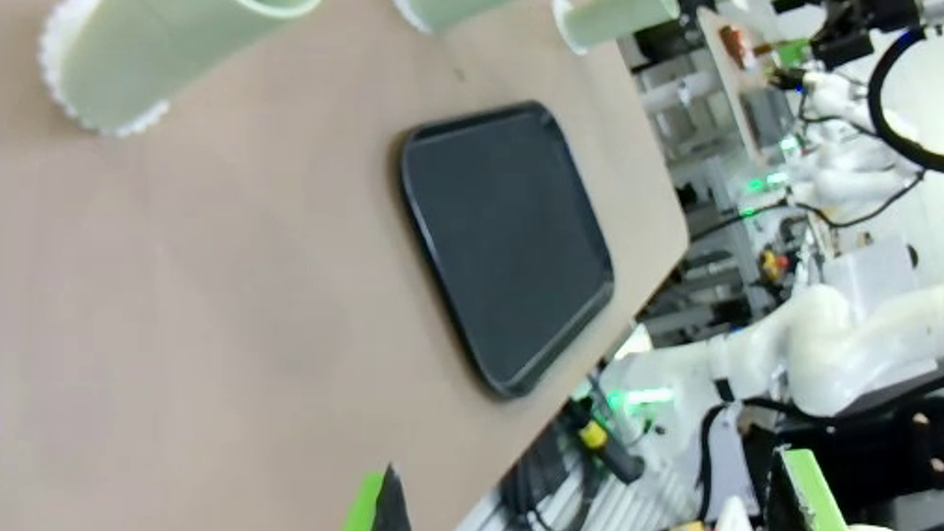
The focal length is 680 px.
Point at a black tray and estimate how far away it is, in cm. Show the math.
Position in the image: (496, 196)
Endpoints: (465, 118), (557, 354)
Apparent size = sqrt((557 - 465)^2 + (354 - 118)^2) = 253 px
Physical size ≈ 26.0 cm
Distance = focal length * physical size / apparent size = 680 * 26.0 / 253 = 69.9 cm
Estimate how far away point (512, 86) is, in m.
0.788
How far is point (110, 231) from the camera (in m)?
0.328
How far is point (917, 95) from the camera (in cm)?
432.5
